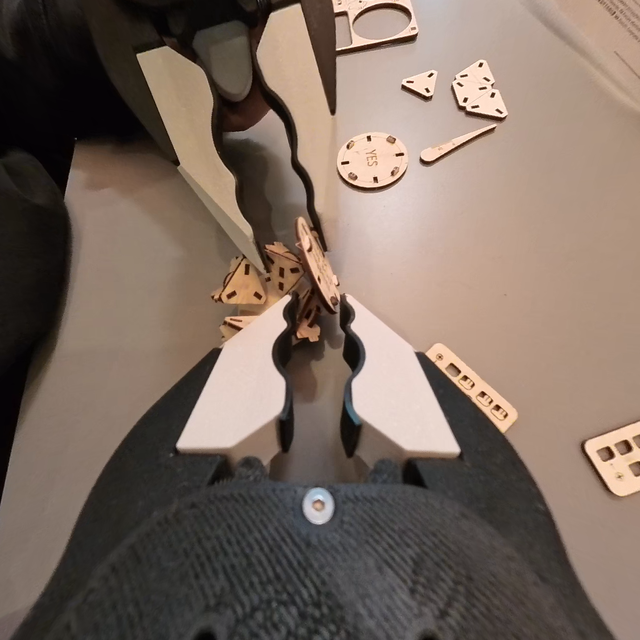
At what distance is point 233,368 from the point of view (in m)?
0.086

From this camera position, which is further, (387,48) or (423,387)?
(387,48)

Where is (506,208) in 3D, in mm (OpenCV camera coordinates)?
(125, -75, 180)

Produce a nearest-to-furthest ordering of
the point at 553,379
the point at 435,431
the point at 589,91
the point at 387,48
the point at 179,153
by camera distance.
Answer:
the point at 435,431
the point at 179,153
the point at 553,379
the point at 589,91
the point at 387,48

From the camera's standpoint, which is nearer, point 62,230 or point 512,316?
point 512,316

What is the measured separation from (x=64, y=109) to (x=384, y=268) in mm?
309

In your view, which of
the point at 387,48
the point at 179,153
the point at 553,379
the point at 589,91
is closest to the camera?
the point at 179,153

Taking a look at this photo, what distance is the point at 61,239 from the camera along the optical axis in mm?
203

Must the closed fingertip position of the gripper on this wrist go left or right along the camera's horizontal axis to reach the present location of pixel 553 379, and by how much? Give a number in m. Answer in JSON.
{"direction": "right", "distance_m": 0.127}

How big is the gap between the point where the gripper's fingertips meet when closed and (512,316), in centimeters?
11.5

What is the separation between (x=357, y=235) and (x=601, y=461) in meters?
0.178

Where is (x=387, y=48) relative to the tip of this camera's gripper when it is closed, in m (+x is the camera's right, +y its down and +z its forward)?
(0.061, -0.228, 0.088)

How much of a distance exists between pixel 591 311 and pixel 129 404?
0.284m

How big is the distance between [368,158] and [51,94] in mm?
267

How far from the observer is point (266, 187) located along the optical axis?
0.690 feet

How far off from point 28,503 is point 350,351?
0.215m

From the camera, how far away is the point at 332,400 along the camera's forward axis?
157 mm

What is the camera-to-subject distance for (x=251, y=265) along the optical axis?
0.511 feet

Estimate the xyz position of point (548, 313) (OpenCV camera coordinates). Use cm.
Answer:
(13.3, -0.4, 15.7)

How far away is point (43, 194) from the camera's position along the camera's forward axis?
201 mm

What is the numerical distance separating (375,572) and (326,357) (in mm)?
124

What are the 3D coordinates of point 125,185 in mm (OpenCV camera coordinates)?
(-165, -115, 228)

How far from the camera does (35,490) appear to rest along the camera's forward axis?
0.162 m

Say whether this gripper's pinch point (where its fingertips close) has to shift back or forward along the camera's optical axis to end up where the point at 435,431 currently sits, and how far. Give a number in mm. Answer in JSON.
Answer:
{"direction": "back", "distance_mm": 85}

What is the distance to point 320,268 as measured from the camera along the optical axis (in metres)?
0.135

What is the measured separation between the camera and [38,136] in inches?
9.68

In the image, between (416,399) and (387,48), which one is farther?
(387,48)
